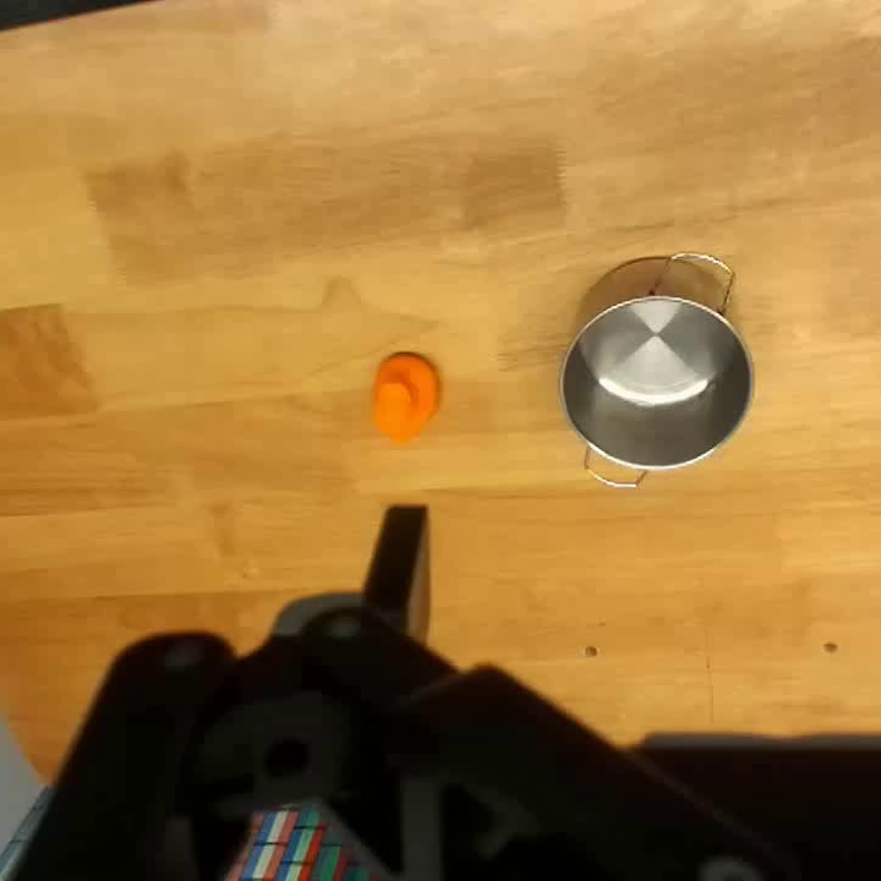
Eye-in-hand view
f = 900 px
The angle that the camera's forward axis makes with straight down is 34°.
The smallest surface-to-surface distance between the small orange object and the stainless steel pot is 8.0 centimetres.
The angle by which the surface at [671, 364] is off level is 4°.
